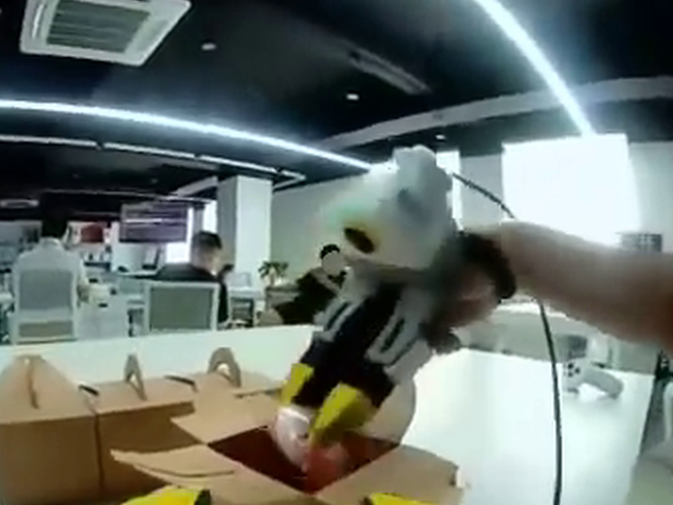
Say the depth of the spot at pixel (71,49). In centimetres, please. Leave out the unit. 220.2
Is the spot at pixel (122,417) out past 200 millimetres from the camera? yes
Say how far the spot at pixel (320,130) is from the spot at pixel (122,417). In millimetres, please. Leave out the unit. 4833
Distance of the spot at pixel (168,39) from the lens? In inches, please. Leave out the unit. 106.8
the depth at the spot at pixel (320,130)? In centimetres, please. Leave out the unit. 486.7
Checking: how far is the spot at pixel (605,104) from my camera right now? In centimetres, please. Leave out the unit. 335.4
